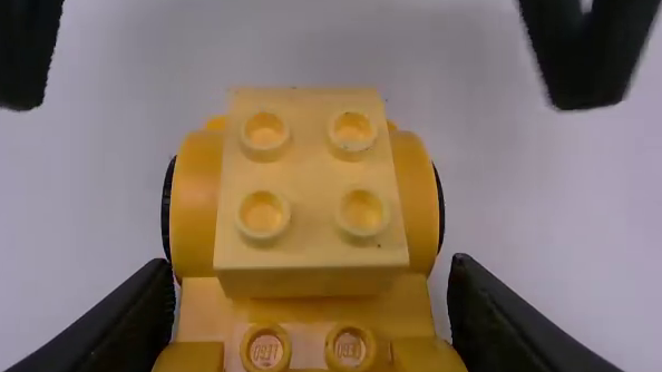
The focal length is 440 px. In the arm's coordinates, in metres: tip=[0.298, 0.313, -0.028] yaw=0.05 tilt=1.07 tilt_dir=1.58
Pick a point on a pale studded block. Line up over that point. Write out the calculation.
Pale studded block: at (311, 242)
Where the gripper would land: (309, 284)
Offset right in the picture ≈ -0.001 m
Offset up in the picture ≈ -0.001 m
Picture right, in the arm's axes = (cos(yaw), sin(yaw)) = (cos(0.05), sin(0.05)) = (0.999, 0.050)
Picture up, in the arm's axes = (-sin(yaw), cos(yaw)) = (-0.050, 0.999)
Move = offset right × picture right + offset up × picture up = -0.001 × (0.999, 0.050) + (-0.001) × (-0.050, 0.999) = (-0.001, -0.001) m
New position = tip + move = (0.298, 0.313) + (-0.001, -0.001) = (0.297, 0.312) m
Distance to move = √((-0.001)² + (-0.001)²) = 0.001 m
Already lined up (within 0.02 m)? 0.001 < 0.02, so yes
